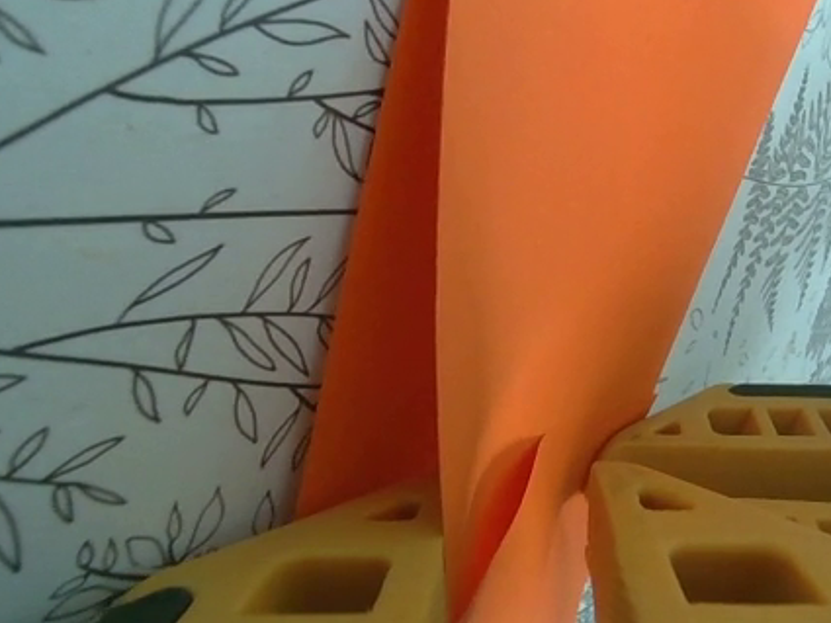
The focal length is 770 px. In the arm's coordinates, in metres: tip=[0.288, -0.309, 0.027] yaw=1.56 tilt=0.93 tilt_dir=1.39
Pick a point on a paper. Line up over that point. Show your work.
Paper: at (620, 100)
Where the gripper would land: (482, 474)
Error right in the picture ~ 0.035 m
Error up in the picture ~ 0.037 m
Picture right, in the arm's axes = (cos(yaw), sin(yaw)) = (cos(1.56), sin(1.56)) = (0.011, 1.000)
Picture up, in the arm's axes = (-sin(yaw), cos(yaw)) = (-1.000, 0.011)
Move = error right * picture right + error up * picture up = 0.035 * (0.011, 1.000) + 0.037 * (-1.000, 0.011) = (-0.037, 0.035) m
Target = tip + move = (0.288, -0.309) + (-0.037, 0.035) = (0.251, -0.274) m
Distance to move = sqrt((-0.037)**2 + 0.035**2) = 0.051 m
Lined up to begin with (within 0.02 m)? 0.051 >= 0.02, so no
